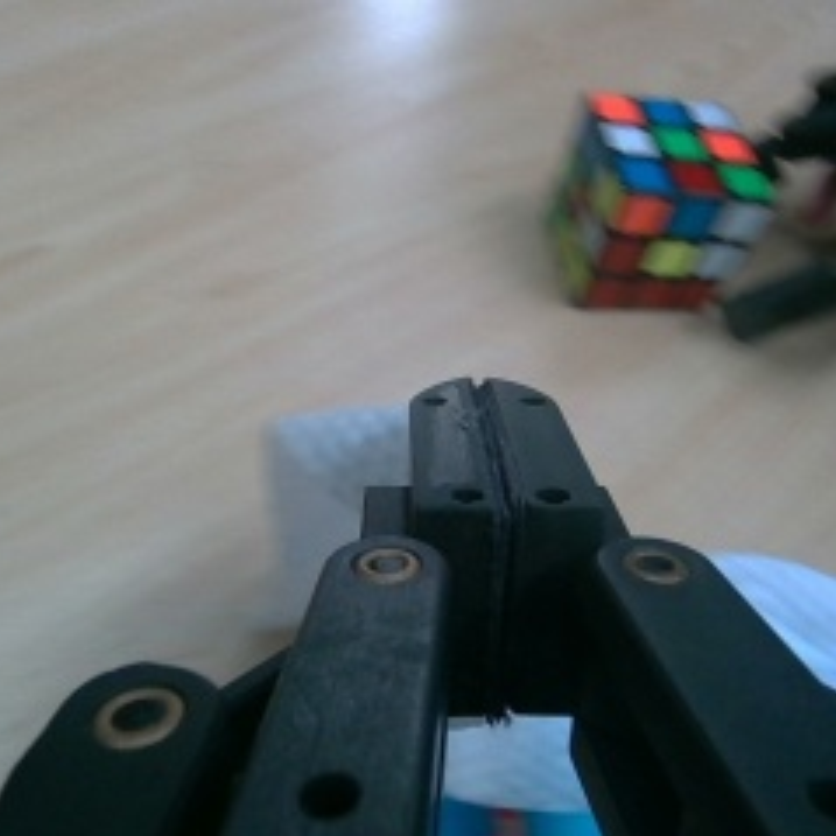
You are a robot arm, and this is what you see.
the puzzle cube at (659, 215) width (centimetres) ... 7.9
